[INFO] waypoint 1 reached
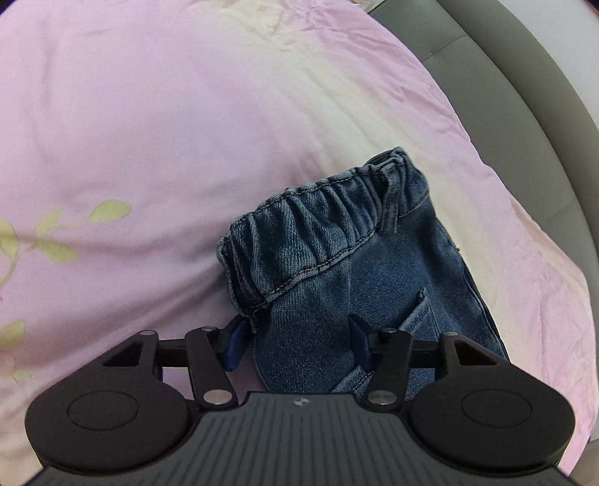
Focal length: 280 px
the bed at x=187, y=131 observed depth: 18.2 centimetres
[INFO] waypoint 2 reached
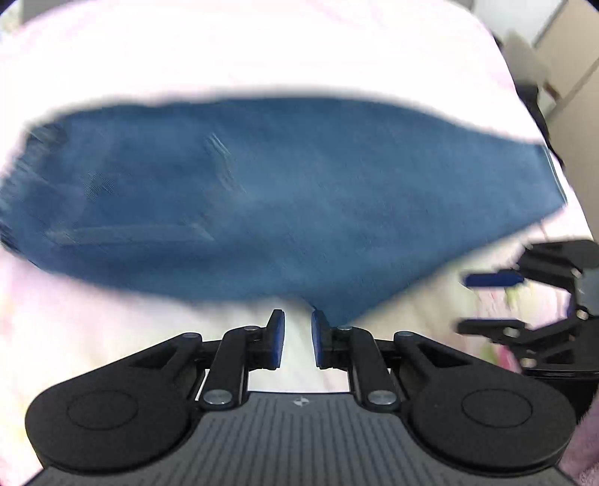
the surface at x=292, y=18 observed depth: 41.8 centimetres
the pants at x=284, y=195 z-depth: 22.7 centimetres
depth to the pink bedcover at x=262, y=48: 33.6 centimetres
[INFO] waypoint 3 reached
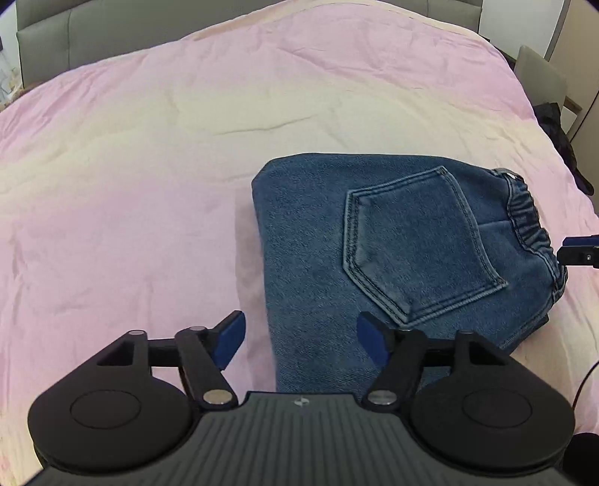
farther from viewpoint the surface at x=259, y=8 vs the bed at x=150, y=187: the surface at x=259, y=8
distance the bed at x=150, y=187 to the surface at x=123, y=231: 7.3 centimetres
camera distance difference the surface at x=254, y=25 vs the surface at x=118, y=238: 32.9 centimetres
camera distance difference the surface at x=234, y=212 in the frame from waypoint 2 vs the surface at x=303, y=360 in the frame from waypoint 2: 3.3 centimetres
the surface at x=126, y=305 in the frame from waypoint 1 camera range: 12.0 centimetres
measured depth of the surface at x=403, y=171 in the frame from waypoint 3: 28.4 centimetres
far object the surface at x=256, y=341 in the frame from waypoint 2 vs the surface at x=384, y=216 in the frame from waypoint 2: the surface at x=384, y=216 in the frame from waypoint 2
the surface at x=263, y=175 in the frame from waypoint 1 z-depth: 20.7 centimetres
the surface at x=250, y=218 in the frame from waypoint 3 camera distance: 31.5 centimetres
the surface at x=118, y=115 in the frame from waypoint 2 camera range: 22.9 centimetres
